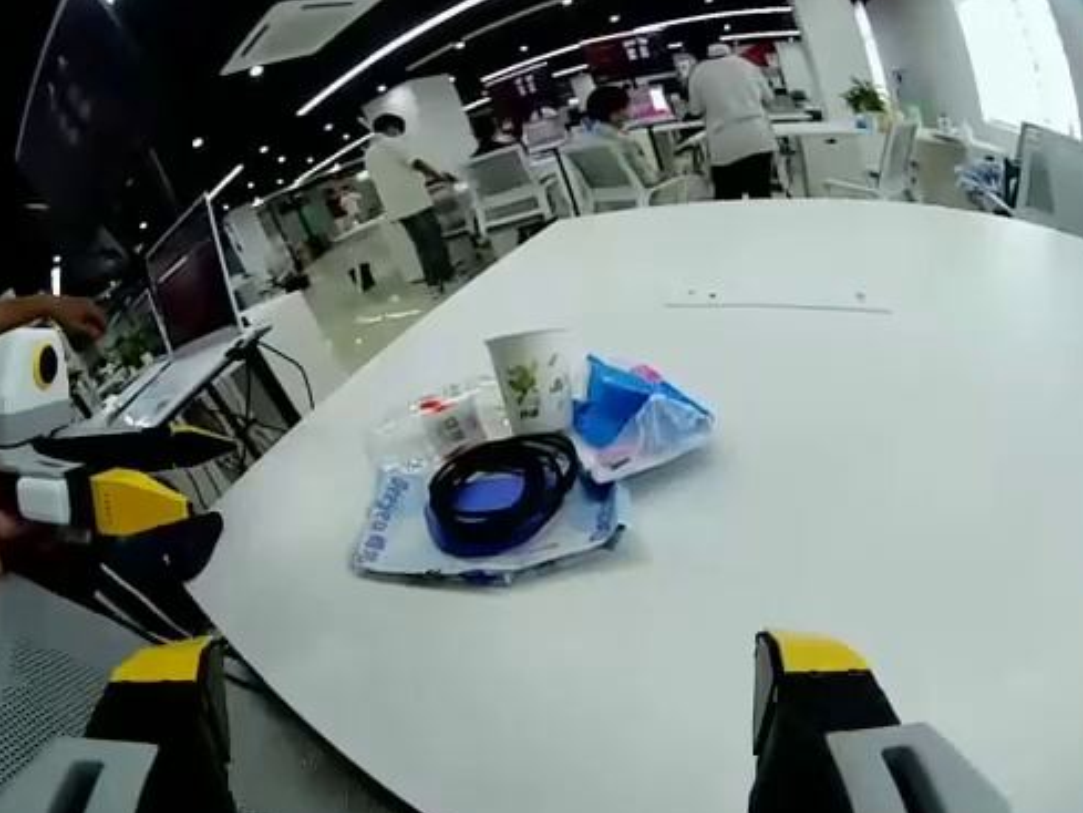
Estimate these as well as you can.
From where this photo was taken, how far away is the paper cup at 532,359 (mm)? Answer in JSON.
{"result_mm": 351}
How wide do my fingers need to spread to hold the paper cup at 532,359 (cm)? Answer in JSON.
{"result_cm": 5.4}
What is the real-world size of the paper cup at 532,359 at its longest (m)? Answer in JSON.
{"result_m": 0.078}
